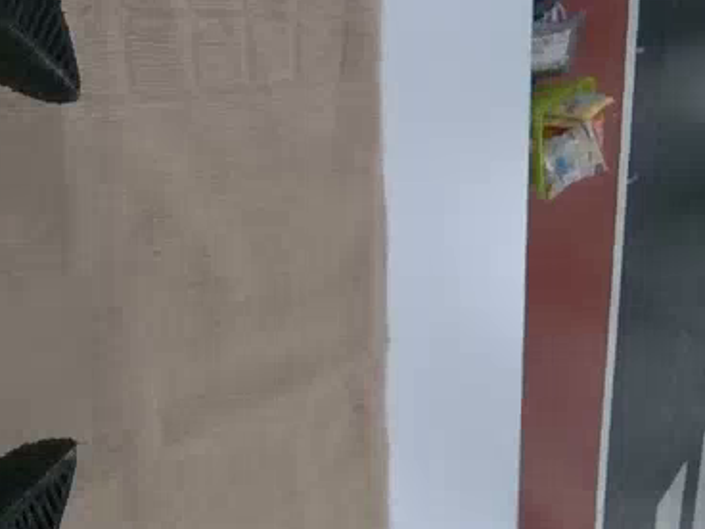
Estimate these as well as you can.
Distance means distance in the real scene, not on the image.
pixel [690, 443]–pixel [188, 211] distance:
509.5 centimetres
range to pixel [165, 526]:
32.3 centimetres
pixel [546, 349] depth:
267.6 centimetres
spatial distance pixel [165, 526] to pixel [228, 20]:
21.4 centimetres
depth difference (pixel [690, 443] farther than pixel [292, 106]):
439.6 centimetres
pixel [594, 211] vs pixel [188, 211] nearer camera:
pixel [188, 211]
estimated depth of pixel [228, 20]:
30.4 centimetres
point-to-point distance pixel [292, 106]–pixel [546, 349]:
247.2 centimetres
